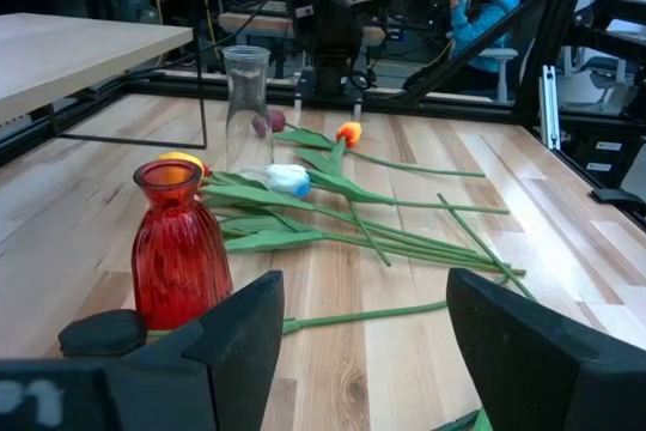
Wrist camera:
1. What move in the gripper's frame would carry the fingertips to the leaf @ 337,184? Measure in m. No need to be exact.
Move 0.01 m left, 0.05 m down and 0.28 m forward.
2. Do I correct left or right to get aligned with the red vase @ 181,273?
Left for the red vase @ 181,273.
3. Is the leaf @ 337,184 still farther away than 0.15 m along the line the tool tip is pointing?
Yes
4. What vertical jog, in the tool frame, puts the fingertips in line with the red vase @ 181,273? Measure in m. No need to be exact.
The gripper should go 0.06 m down.
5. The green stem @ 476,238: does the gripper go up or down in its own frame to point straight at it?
Go down.
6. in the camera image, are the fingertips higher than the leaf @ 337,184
No.
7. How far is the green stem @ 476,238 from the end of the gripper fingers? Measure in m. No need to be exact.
Looks like 0.30 m.
